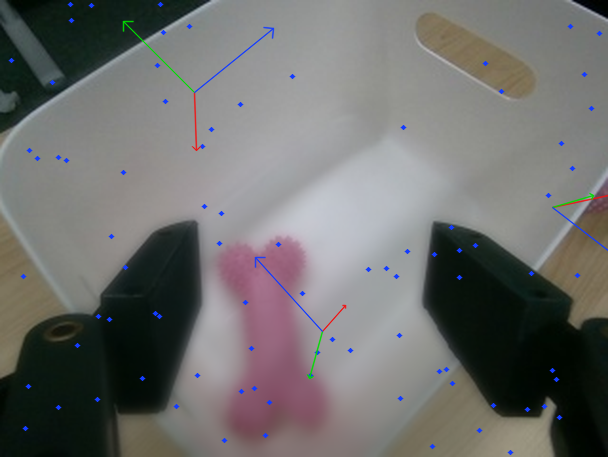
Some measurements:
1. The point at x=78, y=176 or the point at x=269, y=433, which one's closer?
point at x=78, y=176
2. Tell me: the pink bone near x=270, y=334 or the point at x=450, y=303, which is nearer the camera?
point at x=450, y=303
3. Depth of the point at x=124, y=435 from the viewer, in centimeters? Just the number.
24.0
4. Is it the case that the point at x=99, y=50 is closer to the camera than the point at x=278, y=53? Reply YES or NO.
NO.
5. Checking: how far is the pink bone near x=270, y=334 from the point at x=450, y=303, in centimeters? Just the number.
16.8
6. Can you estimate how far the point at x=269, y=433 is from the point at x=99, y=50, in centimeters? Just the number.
145.3
